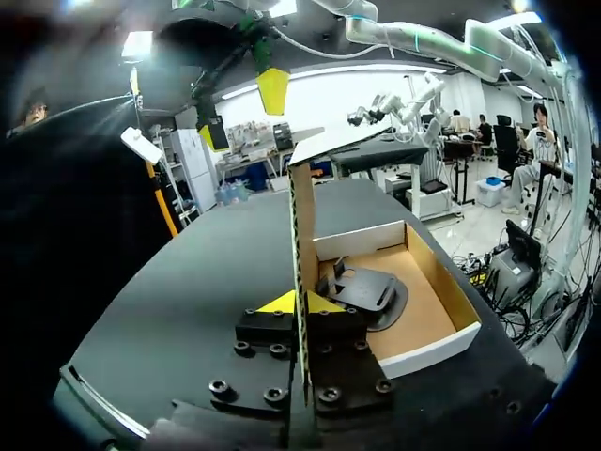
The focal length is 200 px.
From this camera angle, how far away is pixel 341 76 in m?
3.823

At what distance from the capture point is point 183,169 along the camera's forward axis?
342.2cm

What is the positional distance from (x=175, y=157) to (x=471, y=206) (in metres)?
4.996

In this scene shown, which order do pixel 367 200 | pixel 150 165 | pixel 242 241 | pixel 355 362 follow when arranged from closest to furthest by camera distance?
1. pixel 355 362
2. pixel 242 241
3. pixel 367 200
4. pixel 150 165

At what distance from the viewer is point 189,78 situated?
294.5 centimetres

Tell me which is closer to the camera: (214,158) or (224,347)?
(224,347)

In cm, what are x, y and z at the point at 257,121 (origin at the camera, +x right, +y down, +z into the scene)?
(-111.5, -249.5, 447.0)

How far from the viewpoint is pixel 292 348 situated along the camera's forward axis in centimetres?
6.7

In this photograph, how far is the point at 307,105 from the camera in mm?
4209

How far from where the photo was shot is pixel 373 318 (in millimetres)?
174

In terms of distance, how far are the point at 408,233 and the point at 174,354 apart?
0.357m

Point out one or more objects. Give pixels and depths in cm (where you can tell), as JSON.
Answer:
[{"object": "phone stand", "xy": [365, 290], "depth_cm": 19.4}, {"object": "tray", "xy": [426, 348], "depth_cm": 10.4}, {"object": "lid", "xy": [302, 225]}]

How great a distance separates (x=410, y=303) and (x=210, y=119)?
300 mm

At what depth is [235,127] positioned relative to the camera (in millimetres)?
4558

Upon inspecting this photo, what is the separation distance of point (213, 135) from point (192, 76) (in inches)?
184.20

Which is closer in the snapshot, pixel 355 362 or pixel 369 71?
pixel 355 362

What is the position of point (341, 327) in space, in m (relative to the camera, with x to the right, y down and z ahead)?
(0.016, 0.044, 0.072)

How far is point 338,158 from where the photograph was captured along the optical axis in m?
1.320
